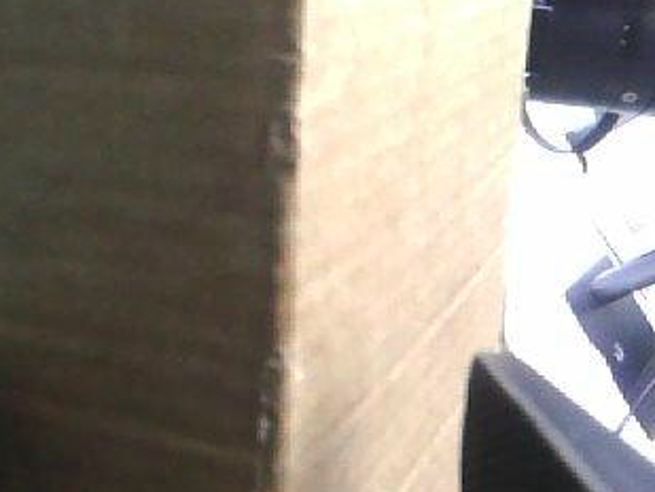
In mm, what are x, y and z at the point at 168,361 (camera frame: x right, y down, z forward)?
(-16, 12, 108)

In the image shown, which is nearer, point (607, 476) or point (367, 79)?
point (607, 476)

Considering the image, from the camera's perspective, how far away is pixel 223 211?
0.333 ft

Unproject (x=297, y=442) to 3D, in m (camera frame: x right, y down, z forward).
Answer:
(-0.003, 0.021, 0.113)

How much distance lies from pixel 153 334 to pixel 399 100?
44 millimetres

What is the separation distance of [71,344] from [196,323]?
0.016m

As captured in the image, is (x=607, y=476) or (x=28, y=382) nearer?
(x=607, y=476)

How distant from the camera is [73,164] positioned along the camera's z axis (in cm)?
10.5

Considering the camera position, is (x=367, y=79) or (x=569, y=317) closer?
(x=367, y=79)

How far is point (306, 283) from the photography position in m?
0.107

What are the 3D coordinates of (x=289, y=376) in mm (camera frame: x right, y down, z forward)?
(-4, 13, 107)

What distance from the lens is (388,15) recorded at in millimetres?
120

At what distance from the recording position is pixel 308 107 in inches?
3.95

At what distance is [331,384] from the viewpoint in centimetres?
12.1

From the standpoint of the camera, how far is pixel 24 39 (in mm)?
103

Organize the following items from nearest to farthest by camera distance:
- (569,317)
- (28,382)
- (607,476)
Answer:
(607,476) → (28,382) → (569,317)

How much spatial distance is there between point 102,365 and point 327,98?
0.037 m

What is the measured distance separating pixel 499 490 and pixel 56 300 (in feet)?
0.162

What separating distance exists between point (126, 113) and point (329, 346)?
35 mm

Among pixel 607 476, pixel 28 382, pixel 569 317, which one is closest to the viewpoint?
pixel 607 476

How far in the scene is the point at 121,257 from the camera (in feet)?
0.350

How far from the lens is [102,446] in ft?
0.374
